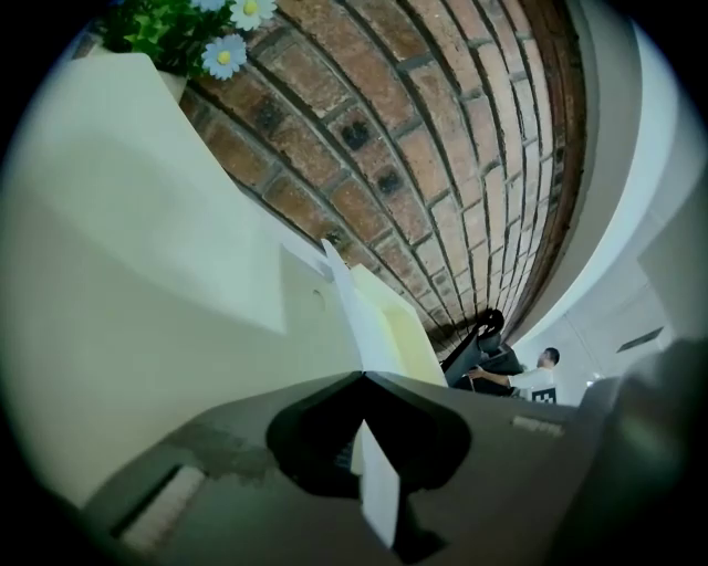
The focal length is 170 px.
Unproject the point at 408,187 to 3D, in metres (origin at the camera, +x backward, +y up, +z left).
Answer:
(-0.220, 0.145, -0.076)

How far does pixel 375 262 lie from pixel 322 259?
11.0 centimetres

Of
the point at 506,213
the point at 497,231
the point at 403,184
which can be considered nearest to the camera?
the point at 403,184

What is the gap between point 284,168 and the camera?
0.562 ft

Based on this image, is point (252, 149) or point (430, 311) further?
point (430, 311)

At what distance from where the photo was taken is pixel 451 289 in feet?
1.490

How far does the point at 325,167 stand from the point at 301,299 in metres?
0.164

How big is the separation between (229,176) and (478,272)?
58.0 centimetres

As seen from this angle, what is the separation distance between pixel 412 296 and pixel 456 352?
346mm

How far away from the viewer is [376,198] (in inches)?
8.89

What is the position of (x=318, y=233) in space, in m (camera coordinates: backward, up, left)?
(-0.251, 0.081, 0.061)

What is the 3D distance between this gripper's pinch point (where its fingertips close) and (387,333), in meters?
0.221

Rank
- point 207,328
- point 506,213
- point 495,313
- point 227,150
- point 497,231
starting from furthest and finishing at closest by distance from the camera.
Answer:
point 495,313, point 497,231, point 506,213, point 227,150, point 207,328

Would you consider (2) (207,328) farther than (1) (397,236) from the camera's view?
No

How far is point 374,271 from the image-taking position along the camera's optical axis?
13.29 inches

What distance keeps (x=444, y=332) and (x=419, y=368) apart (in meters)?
0.516

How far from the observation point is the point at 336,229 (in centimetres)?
25.2

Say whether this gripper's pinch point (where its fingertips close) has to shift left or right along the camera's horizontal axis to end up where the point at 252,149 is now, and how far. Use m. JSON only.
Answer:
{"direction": "left", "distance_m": 0.129}

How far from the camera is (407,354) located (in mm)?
310

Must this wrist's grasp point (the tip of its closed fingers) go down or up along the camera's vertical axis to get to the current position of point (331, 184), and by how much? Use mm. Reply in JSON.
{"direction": "up", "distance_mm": 187}

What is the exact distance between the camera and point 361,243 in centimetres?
28.2

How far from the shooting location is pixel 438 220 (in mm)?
273

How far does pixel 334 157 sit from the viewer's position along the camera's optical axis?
17.5 centimetres

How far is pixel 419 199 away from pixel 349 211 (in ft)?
0.371

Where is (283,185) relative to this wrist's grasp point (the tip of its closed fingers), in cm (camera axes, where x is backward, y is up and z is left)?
(-7.6, 18.2, 10.2)

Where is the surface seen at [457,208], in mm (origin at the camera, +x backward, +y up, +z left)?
(-257, 138, -179)

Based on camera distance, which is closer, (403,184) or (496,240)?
(403,184)
